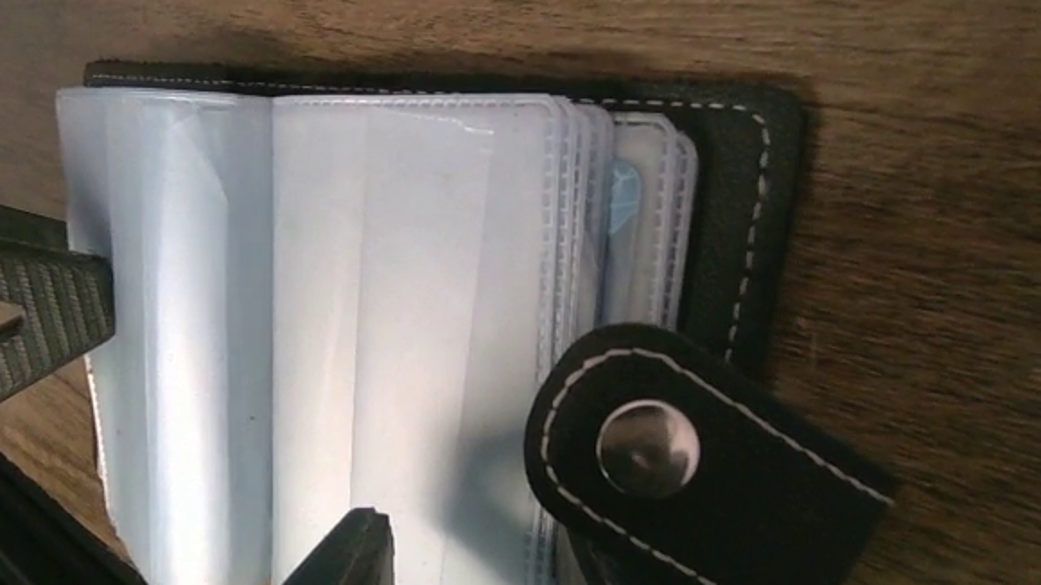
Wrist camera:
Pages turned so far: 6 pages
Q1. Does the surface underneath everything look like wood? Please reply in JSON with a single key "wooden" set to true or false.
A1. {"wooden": true}

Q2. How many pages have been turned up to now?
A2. 6 pages

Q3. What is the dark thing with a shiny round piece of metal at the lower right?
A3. It is a black strap with a metal snap and pale stitching.

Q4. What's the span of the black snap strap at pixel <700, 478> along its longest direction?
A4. 3.4cm

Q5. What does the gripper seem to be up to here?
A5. It seems to be handling or leafing through the clear plastic pages of a card holder.

